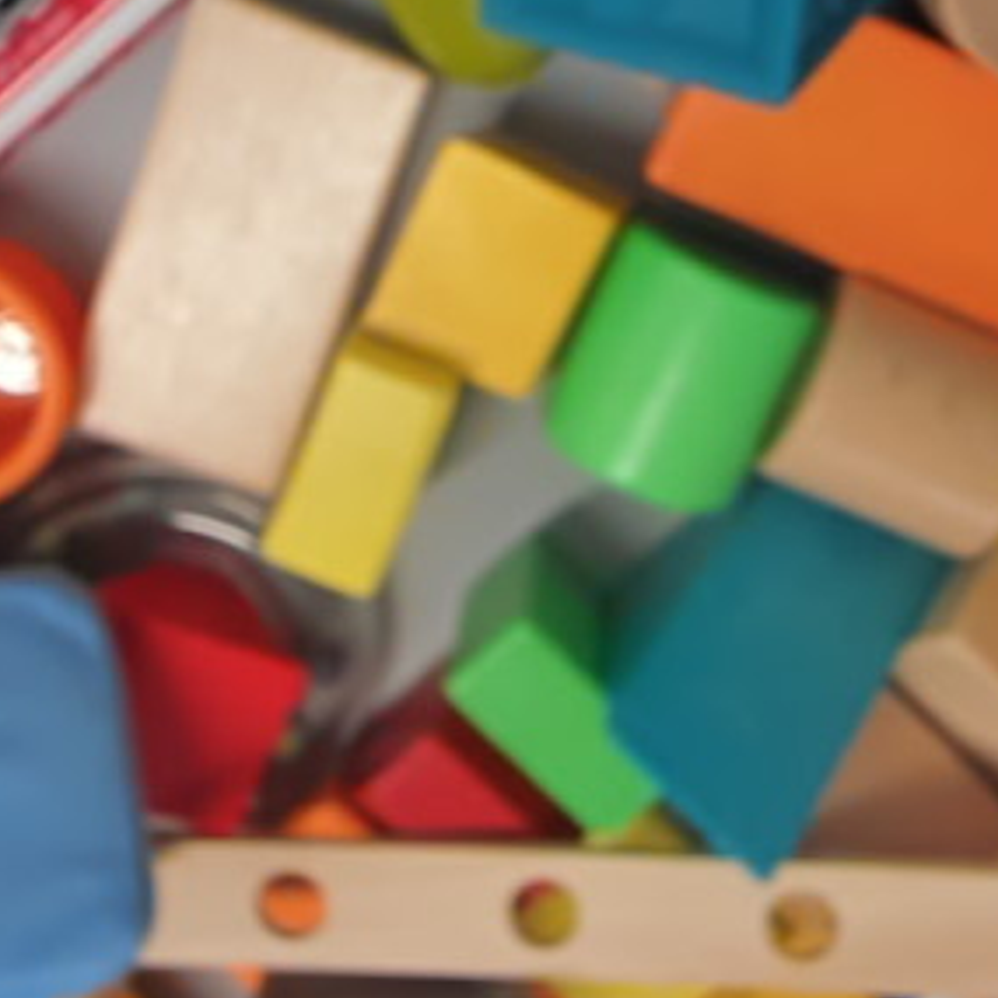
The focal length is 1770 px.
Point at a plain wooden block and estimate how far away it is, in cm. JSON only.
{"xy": [288, 124], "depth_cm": 32.9}
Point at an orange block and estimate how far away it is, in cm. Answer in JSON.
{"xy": [940, 180], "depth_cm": 33.1}
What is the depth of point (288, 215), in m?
0.333
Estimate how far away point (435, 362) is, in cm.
33.1
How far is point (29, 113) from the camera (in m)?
0.335
